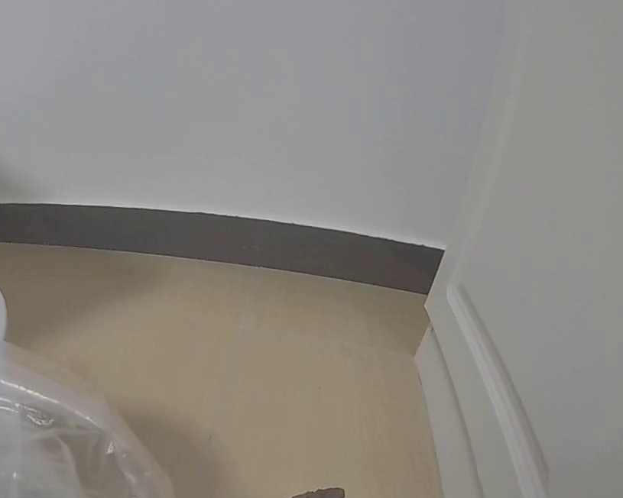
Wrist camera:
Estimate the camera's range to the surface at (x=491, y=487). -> Depth: 28.5 centimetres.
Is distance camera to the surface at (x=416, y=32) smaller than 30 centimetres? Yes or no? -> no
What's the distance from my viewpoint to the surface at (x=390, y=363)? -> It's 57.2 centimetres away.
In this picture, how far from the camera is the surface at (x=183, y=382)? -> Maybe 45.1 centimetres.
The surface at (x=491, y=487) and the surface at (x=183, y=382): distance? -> Close to 35.4 centimetres.
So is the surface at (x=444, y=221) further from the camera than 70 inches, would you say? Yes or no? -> no
